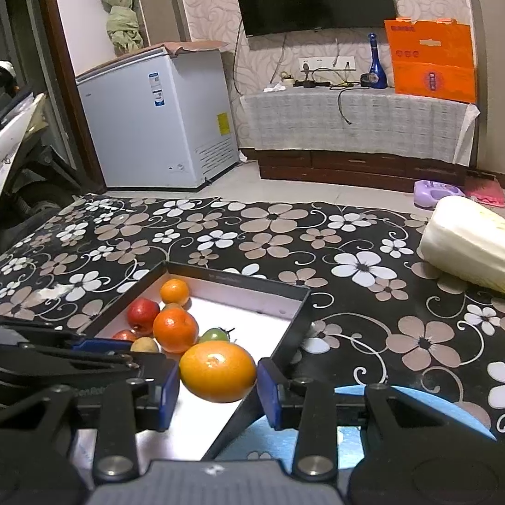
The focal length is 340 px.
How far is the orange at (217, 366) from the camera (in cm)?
15.6
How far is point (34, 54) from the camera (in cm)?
175.7
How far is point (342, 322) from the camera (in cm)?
30.8
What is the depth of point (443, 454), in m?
0.050
